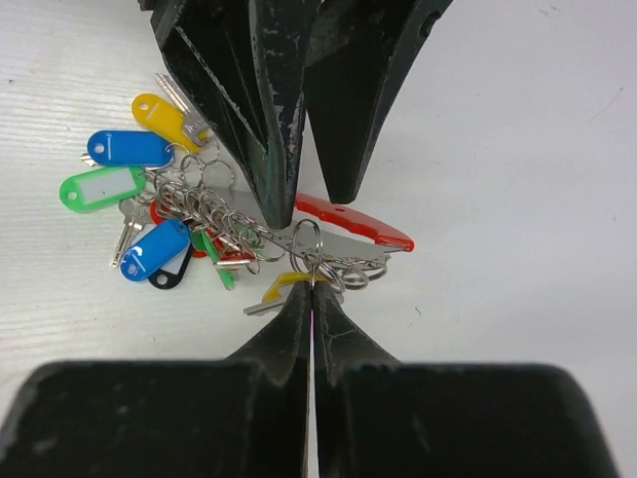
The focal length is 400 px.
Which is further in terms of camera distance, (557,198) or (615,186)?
(615,186)

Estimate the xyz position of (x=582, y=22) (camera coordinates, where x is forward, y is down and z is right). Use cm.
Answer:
(37.8, -20.5, 25.0)

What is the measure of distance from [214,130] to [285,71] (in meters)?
0.056

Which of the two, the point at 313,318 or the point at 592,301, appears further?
the point at 592,301

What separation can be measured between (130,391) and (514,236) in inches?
14.80

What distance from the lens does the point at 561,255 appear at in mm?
377

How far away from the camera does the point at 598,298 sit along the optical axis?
0.397m

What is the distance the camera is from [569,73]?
0.375 m

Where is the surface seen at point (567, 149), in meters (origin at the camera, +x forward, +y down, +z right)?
(0.377, -0.084, 0.236)

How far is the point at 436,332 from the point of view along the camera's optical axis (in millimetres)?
331

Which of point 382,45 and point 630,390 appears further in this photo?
point 630,390

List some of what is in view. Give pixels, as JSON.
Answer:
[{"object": "small split ring", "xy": [308, 247]}]

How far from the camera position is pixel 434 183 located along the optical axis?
1.070 ft

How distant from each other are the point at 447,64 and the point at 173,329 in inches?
11.53

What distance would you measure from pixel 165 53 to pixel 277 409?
0.137m

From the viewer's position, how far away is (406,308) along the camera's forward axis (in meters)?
0.321

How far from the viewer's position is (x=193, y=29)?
12.6 cm

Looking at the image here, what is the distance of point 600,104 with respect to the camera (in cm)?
39.0
